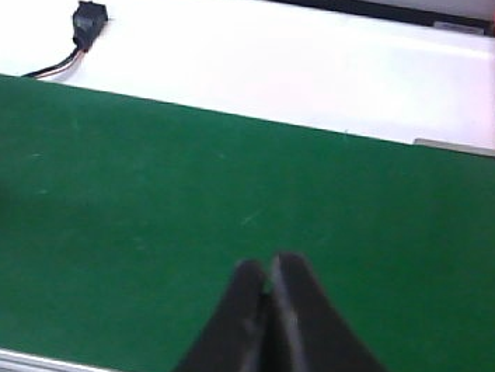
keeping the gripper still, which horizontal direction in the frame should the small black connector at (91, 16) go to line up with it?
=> Right.
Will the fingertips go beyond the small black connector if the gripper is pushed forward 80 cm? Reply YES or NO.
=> YES.
